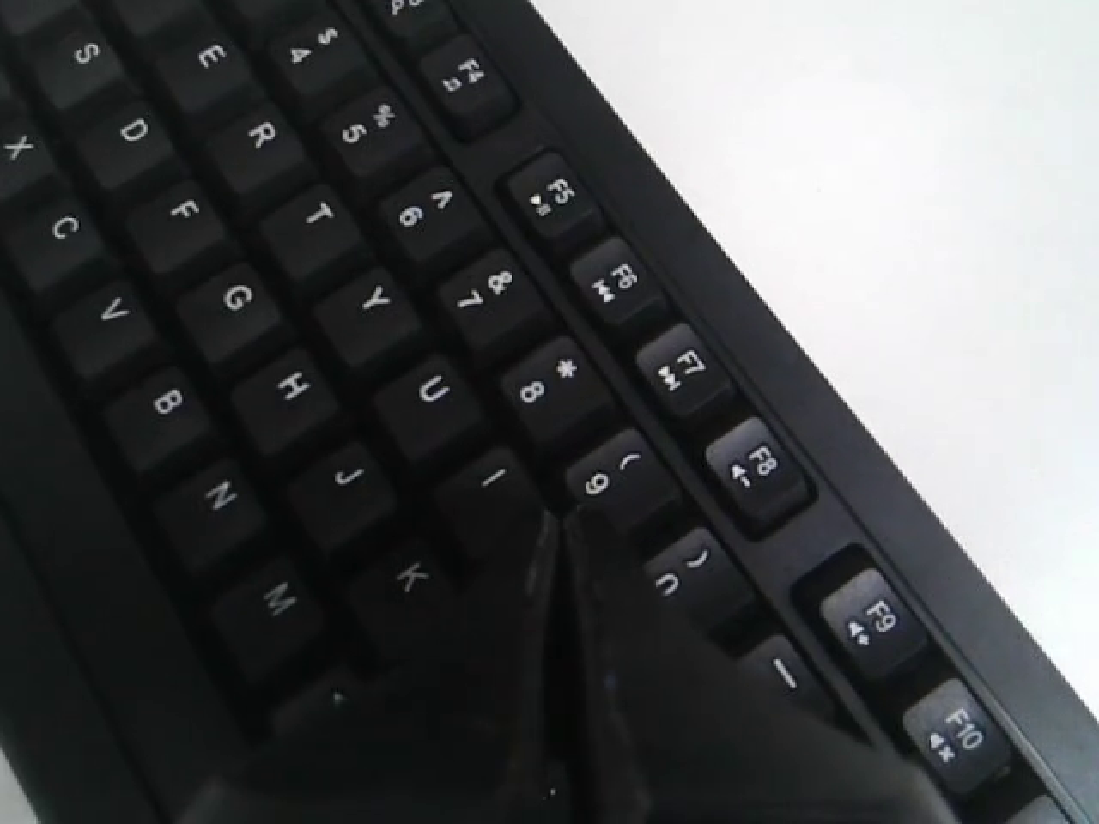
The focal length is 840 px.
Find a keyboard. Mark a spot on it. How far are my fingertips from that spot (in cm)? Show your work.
Where the fingertips would meet: at (559, 616), depth ≈ 12.0 cm
Keyboard: at (340, 309), depth ≈ 14.3 cm
Forward = object depth − fingertip depth = 14.3 − 12.0 = 2.3 cm
Right of the fingertips ≈ -3.7 cm
Down from the fingertips ≈ -4.5 cm
Distance = √(forward² + right² + down²) = √(2.3² + (-3.7)² + (-4.5)²) = 6.3 cm
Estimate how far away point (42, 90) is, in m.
0.156
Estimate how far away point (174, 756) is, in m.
0.126
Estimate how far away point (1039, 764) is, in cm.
12.3
